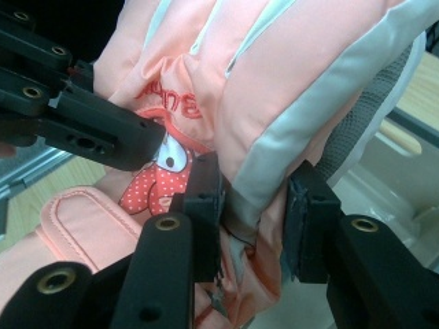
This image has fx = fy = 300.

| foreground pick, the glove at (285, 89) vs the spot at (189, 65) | the glove at (285, 89) |
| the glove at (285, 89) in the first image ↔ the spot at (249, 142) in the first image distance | 1.7 centimetres |
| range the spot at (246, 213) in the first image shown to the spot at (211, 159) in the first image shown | 1.9 centimetres |
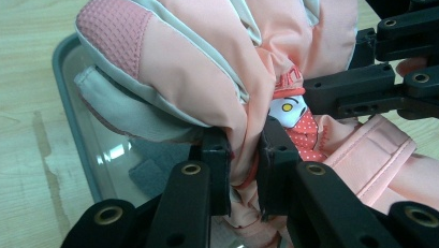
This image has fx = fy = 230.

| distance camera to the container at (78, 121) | 24.8 centimetres |
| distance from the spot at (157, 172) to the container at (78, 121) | 10.2 centimetres |
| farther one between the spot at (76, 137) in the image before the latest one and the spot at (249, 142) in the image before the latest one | the spot at (76, 137) in the image before the latest one |
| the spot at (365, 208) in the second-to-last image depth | 27.2 centimetres |
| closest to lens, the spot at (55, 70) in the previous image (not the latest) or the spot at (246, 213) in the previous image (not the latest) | the spot at (246, 213) in the previous image (not the latest) |
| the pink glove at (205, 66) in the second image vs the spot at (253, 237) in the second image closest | the pink glove at (205, 66) in the second image |
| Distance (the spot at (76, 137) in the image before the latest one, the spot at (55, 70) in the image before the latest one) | 3.6 centimetres |
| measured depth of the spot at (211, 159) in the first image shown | 9.2 centimetres |
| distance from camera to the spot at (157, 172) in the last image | 24.8 centimetres |
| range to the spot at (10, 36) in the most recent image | 26.7 centimetres |
